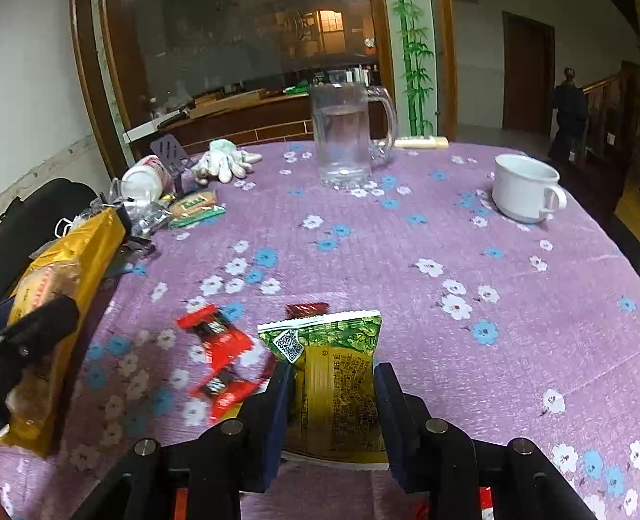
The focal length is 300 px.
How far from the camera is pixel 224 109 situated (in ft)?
3.511

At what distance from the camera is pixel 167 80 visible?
1.189 meters

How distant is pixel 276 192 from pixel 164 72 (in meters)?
1.377

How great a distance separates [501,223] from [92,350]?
1.491 feet

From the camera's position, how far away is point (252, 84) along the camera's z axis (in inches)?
46.93

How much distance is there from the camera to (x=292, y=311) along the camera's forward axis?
23.2cm

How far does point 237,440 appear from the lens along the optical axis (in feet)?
0.218

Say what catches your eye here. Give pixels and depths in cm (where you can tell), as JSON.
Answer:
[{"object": "glass mug", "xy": [348, 131]}, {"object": "purple flowered tablecloth", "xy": [420, 232], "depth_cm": 30.0}]

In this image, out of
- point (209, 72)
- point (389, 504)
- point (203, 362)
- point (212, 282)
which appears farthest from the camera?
point (209, 72)

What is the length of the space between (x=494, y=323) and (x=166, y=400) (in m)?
0.248

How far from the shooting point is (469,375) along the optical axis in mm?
162

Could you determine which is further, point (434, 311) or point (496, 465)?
point (434, 311)

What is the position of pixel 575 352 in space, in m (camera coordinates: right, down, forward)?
(0.190, 0.063, 0.151)

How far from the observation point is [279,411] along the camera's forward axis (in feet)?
0.279

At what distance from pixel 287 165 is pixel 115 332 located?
0.390 meters

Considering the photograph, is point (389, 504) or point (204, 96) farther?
point (204, 96)

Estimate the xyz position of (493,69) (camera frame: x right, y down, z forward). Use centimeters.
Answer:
(244.3, -288.3, 312.7)

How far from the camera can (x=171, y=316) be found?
0.242 metres
